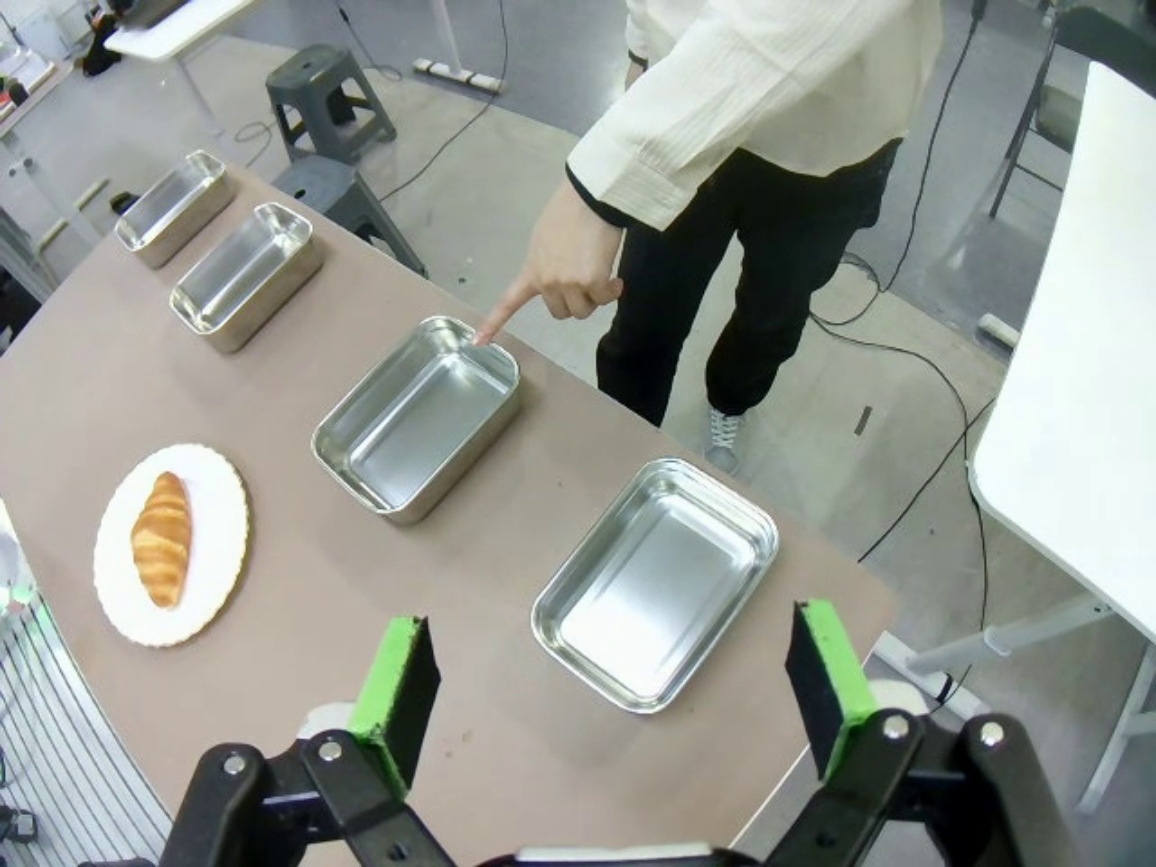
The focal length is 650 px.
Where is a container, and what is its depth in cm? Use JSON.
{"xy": [427, 410], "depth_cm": 63.1}
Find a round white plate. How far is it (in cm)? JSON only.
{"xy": [219, 504], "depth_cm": 59.9}
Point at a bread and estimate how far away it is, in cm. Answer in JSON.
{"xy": [163, 531], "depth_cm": 55.9}
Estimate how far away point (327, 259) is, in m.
0.738
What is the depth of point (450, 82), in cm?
238.9
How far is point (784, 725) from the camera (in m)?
0.475
